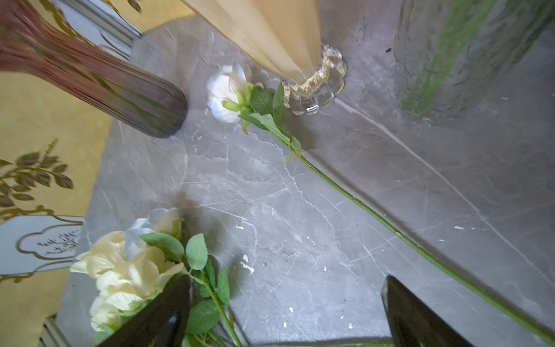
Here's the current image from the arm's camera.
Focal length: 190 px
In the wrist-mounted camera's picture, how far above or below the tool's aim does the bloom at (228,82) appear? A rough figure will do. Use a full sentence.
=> In the gripper's frame, the bloom at (228,82) sits relative to its pointing line, up or down, at 74mm up.
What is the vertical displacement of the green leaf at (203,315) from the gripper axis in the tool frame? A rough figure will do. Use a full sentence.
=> The gripper's vertical error to the green leaf at (203,315), expressed in its own frame, is 180mm down.
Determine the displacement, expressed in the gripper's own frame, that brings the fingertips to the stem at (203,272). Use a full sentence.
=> The TCP reaches the stem at (203,272) after a tool-frame translation of 116mm left, 152mm down and 126mm forward.
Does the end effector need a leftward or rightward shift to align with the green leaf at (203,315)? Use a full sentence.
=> Relative to my fingers, the green leaf at (203,315) is on my left.
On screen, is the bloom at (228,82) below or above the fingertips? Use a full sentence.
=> The bloom at (228,82) appears above the fingertips in the photo.
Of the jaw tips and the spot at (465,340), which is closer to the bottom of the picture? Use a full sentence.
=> The spot at (465,340) is nearer the bottom of the picture than the jaw tips.
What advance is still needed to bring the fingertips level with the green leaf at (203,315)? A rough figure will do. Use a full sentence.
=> The approach depth from the fingertips to the green leaf at (203,315) is about 88mm.
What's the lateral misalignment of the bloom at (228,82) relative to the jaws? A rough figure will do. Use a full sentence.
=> In the left-right direction, the bloom at (228,82) is displaced from the claw by 77mm left.
